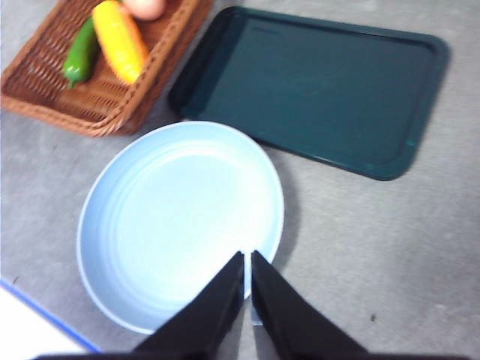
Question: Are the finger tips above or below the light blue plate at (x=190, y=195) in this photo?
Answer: The finger tips appear below the light blue plate at (x=190, y=195) in the photo.

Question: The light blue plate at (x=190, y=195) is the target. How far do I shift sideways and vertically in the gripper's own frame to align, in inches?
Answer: To center the light blue plate at (x=190, y=195) on the tool axis, the gripper moves 2.2 inches left and 2.6 inches down.

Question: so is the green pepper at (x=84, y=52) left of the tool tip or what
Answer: Yes.

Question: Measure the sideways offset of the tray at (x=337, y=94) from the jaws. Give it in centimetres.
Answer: It comes to 9.2 centimetres right.

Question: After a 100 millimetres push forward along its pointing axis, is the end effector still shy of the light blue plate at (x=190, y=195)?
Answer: Yes.

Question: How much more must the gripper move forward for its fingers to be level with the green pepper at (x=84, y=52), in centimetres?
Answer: Still 34.6 centimetres.

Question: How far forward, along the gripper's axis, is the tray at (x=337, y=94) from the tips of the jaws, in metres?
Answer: 0.246 metres from the fingertips.

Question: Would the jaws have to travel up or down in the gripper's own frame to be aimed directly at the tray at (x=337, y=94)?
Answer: In the gripper's own frame, pointing straight at the tray at (x=337, y=94) requires the gripper to move up.

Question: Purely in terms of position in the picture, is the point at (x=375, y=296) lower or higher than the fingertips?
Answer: The point at (x=375, y=296) is lower in the picture.

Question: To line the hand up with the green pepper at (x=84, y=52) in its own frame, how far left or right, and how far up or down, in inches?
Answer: The alignment correction needed for the green pepper at (x=84, y=52) in the gripper frame is 7.9 inches left and 2.6 inches up.

